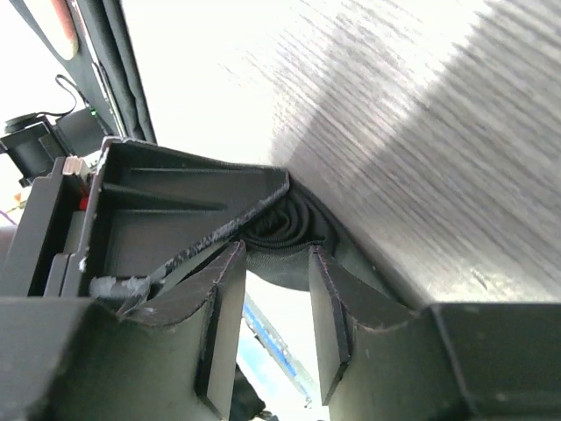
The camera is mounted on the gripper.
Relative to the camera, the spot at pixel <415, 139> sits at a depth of 99 mm.
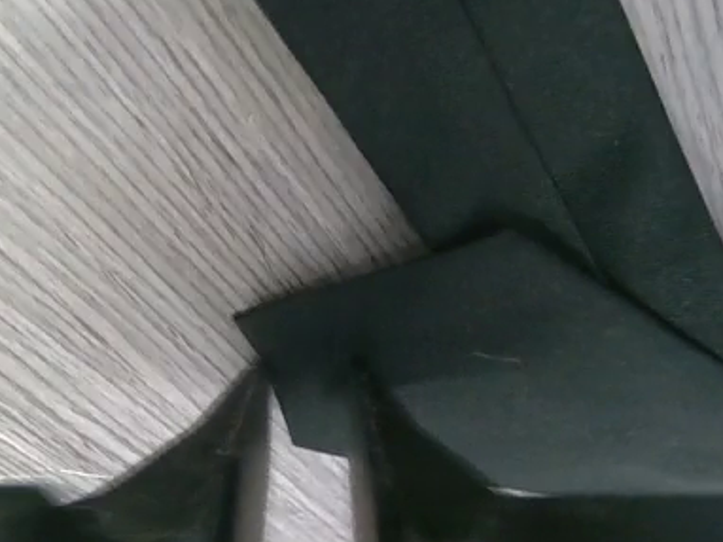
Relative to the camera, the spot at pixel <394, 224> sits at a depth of 127 mm.
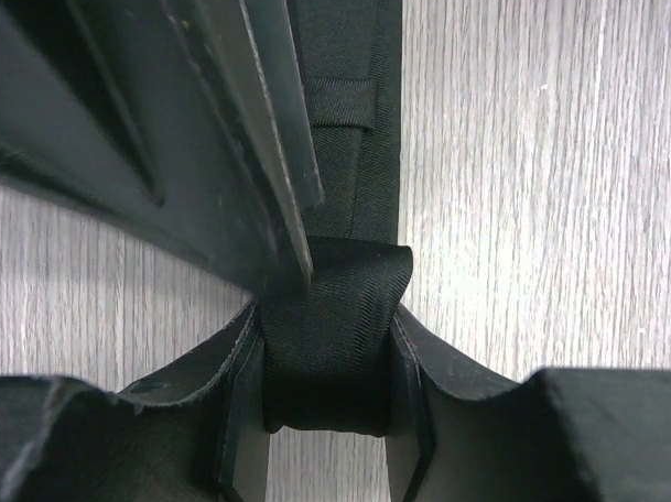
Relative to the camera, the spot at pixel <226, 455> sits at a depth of 73 mm.
